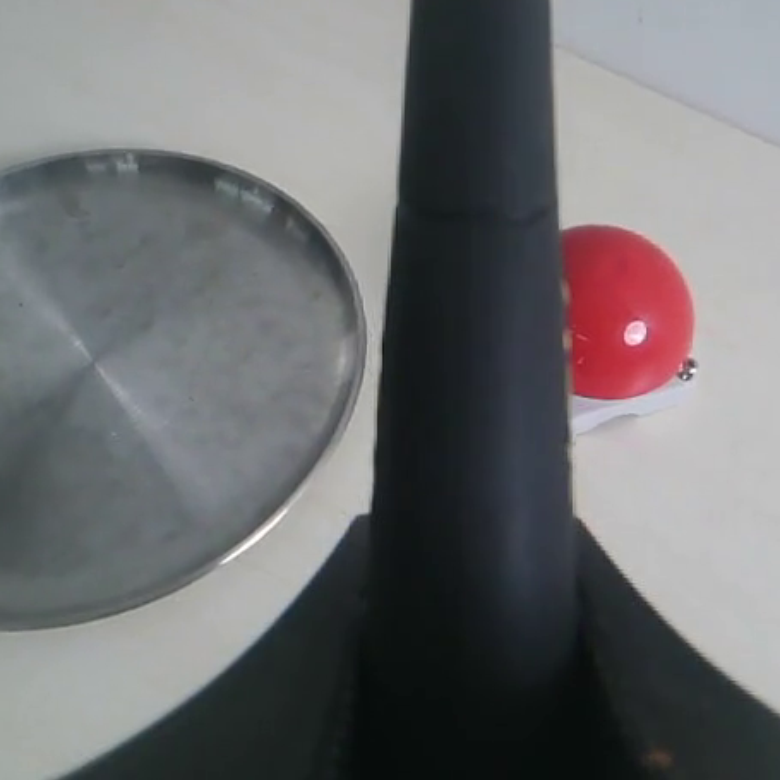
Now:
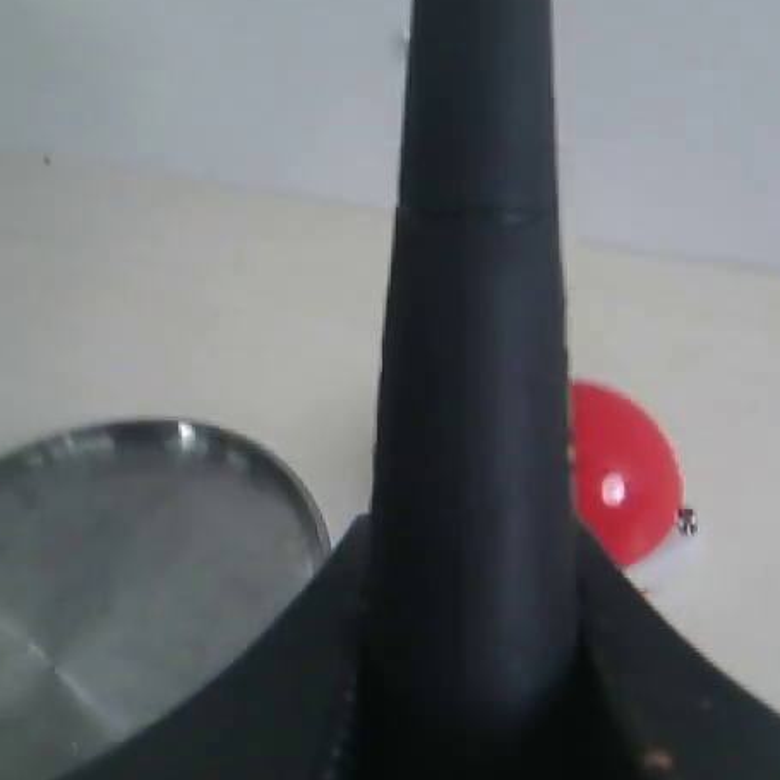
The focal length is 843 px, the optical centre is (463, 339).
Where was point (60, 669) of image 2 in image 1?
[101, 367]
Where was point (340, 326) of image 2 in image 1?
[390, 104]
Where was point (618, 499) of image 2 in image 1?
[638, 340]
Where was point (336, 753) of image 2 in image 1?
on the gripper
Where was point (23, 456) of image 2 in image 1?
[68, 159]
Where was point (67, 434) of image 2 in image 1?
[114, 148]
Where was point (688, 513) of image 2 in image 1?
[690, 364]
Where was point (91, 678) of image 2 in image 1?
[131, 380]
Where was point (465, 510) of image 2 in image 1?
moved
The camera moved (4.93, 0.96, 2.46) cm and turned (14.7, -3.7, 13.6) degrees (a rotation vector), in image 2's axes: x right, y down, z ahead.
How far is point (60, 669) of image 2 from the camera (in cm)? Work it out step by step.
Same point in image 1: (101, 367)
Lens distortion: small
Without the rotation = (101, 367) rotated by (-14.7, 3.7, -13.6) degrees = (189, 667)
Shift in x = 189 - 60 = 129 px
Pixels from centre = 189 - 463 = -274 px
Depth = (focal length * move right - pixels from centre * move ahead) / shift = (843 * 4.93 - (-274) * 2.46) / 129 = (4155.99 - (-674.04)) / 129 = 4830.03 / 129 = 37.4 cm
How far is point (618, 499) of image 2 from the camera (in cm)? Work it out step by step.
Same point in image 1: (638, 340)
Lens distortion: small
Without the rotation = (638, 340) rotated by (-14.7, 3.7, -13.6) degrees = (723, 510)
Shift in x = 723 - 618 = 105 px
Pixels from centre = 723 - 463 = 260 px
Depth = (focal length * move right - pixels from centre * move ahead) / shift = (843 * 4.93 - 260 * 2.46) / 105 = (4155.99 - 639.6) / 105 = 3516.39 / 105 = 33.5 cm
